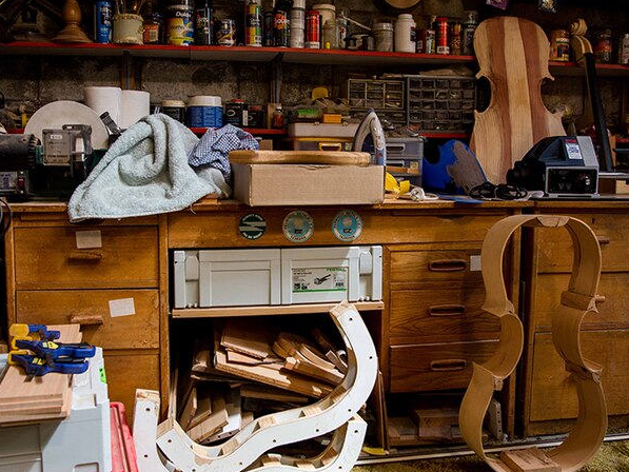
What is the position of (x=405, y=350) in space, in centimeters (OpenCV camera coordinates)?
(34, 44, 239)

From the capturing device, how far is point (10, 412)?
1454 mm

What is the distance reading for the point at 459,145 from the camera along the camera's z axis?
279 cm

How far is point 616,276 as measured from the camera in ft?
8.28

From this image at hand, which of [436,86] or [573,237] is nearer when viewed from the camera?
[573,237]

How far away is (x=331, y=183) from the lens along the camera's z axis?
2171 millimetres

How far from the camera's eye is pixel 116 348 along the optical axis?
2.18 meters

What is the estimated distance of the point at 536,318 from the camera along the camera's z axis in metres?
2.48

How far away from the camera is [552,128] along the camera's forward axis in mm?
3351

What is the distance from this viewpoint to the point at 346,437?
84.4 inches

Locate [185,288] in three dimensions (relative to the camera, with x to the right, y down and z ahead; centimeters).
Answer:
(-46, 19, 221)

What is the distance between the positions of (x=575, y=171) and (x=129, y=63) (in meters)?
2.16

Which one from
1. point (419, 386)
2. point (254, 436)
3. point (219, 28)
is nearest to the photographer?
point (254, 436)

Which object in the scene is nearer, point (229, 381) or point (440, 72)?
point (229, 381)

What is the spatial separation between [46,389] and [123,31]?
73.0 inches

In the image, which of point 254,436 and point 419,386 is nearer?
point 254,436

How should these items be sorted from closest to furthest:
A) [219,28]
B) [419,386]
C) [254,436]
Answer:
[254,436], [419,386], [219,28]

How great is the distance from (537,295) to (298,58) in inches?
65.4

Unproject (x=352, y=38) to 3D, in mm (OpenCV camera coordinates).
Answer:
(191, -997, 3128)

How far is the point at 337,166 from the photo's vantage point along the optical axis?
2.17 meters

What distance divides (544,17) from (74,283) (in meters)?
2.92

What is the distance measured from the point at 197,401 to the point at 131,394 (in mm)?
257

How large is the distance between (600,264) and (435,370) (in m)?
0.71
